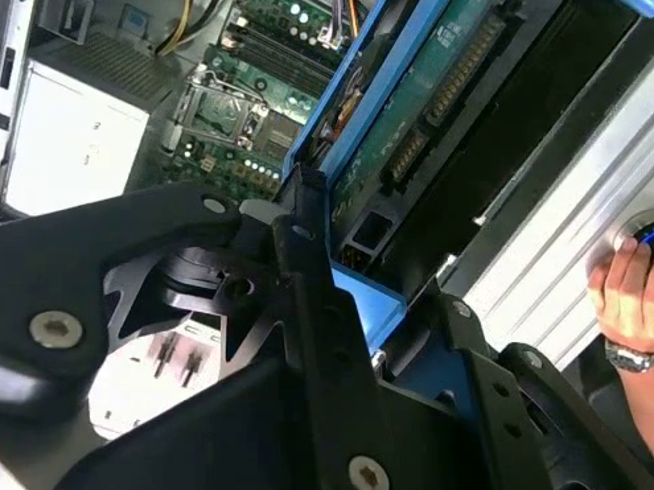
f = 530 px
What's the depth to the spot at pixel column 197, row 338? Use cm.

63.4 cm

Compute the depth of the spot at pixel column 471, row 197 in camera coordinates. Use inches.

4.7 in

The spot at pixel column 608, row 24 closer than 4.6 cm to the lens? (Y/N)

N

